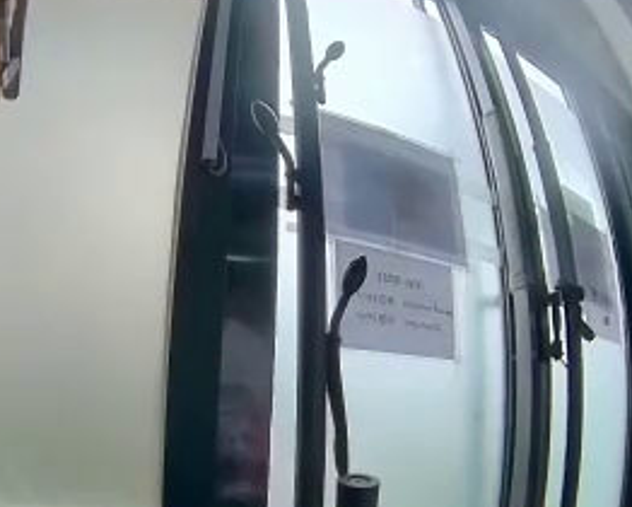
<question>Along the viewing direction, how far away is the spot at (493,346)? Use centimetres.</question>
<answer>I'd say 83.1cm.</answer>
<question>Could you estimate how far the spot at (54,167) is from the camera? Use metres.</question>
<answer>Its depth is about 0.555m.</answer>
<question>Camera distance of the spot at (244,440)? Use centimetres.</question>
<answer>Roughly 49.1cm.</answer>
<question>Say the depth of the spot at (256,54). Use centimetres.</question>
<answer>Around 79.8cm.</answer>
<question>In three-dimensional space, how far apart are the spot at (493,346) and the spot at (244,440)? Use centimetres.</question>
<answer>Best guess: 63.1cm.</answer>
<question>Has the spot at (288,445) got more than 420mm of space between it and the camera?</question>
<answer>Yes</answer>
